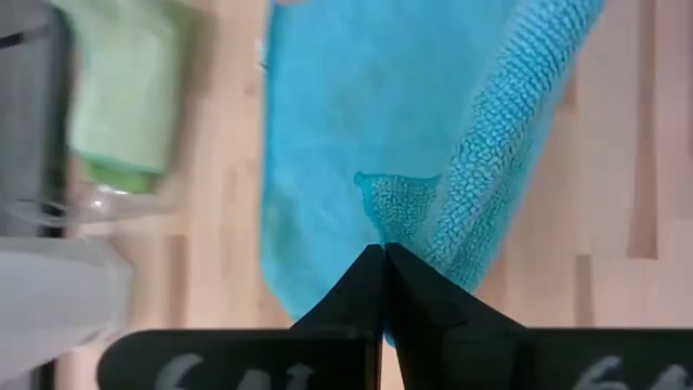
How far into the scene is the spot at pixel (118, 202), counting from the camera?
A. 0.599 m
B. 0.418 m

B

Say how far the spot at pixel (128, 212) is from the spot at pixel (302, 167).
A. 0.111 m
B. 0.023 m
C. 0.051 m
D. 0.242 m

D

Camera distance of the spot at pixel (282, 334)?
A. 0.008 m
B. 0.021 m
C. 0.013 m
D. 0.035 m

D

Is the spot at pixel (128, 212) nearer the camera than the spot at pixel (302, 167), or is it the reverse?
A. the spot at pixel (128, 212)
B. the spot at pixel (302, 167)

B

